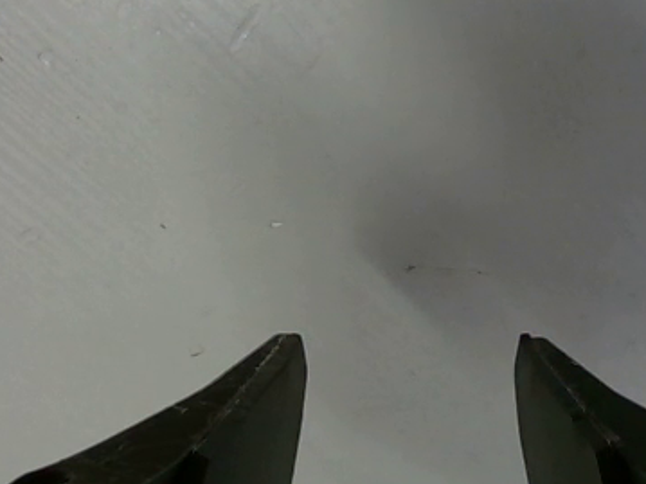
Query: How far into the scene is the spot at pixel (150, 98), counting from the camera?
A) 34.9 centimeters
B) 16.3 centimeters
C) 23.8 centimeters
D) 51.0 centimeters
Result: B
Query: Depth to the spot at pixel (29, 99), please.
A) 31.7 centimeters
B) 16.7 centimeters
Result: B
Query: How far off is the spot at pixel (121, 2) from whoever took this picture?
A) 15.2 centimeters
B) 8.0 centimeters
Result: A
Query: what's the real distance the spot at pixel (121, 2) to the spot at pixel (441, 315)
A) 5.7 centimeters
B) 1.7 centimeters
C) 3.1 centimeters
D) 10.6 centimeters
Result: D
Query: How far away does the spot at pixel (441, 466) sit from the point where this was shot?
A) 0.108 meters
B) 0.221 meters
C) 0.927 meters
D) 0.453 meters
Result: B
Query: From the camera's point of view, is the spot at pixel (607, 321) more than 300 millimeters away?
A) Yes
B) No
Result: B
